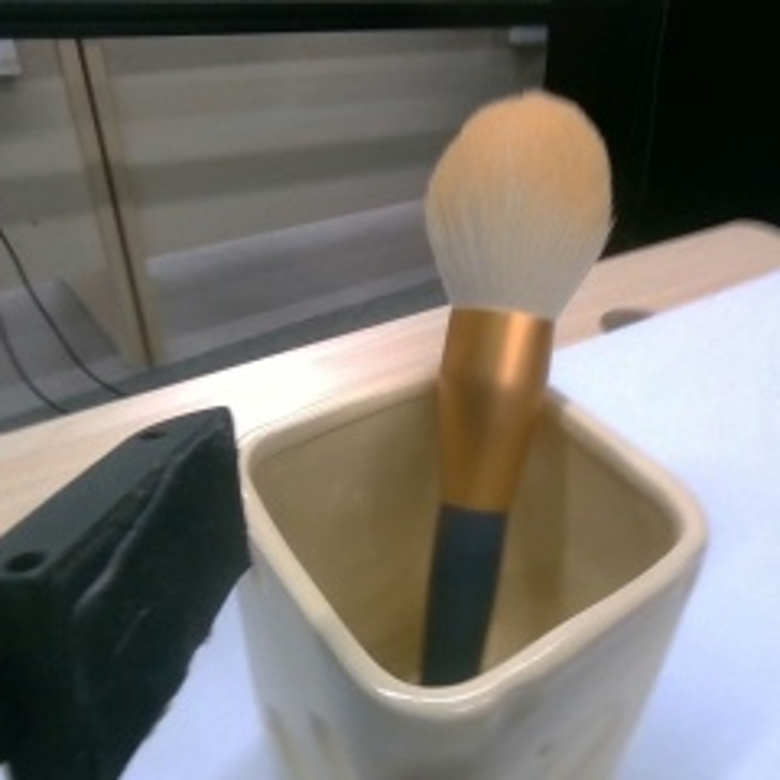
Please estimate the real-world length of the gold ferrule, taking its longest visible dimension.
0.045 metres.

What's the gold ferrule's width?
0.023 metres.

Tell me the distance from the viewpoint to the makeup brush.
0.147 metres.

